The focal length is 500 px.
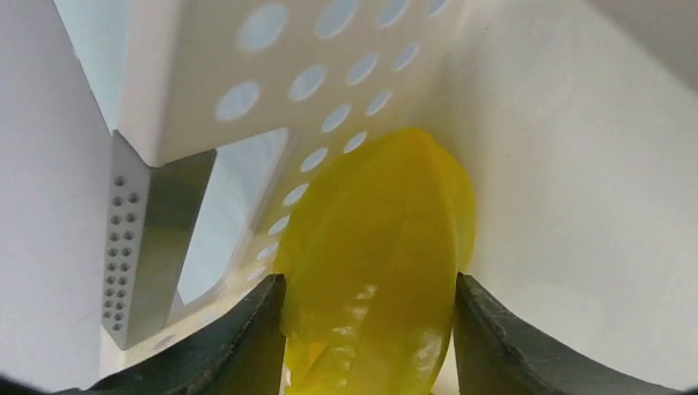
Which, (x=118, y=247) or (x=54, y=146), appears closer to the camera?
(x=118, y=247)

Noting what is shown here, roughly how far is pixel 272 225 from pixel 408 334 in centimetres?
4.6

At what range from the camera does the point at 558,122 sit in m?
0.12

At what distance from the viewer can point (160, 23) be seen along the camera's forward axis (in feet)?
0.21

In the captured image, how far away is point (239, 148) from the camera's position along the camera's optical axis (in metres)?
0.21

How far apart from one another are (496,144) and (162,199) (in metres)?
0.09

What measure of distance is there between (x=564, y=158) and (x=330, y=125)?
0.06 metres

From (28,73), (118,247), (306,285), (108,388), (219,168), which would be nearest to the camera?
(108,388)

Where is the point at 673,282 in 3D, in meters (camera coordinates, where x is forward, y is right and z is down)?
(0.116, 0.080, 0.021)

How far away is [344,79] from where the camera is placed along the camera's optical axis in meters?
0.10

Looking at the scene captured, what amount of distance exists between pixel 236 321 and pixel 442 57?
0.265 ft

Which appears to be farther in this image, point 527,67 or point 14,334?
point 14,334

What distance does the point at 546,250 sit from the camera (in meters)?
0.14

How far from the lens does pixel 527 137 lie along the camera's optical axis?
0.414 feet

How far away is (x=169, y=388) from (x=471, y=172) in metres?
0.10

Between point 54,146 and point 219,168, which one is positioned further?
point 54,146

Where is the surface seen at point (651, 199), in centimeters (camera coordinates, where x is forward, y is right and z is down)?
(11.2, 7.1, 0.0)

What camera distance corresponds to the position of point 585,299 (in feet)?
0.44

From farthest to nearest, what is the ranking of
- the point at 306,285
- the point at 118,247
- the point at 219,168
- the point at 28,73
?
the point at 28,73
the point at 219,168
the point at 306,285
the point at 118,247

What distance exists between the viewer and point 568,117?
0.12m

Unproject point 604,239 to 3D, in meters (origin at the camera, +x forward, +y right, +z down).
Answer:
(0.123, 0.066, 0.011)

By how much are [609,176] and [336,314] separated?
0.08 meters

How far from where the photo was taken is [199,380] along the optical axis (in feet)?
0.23
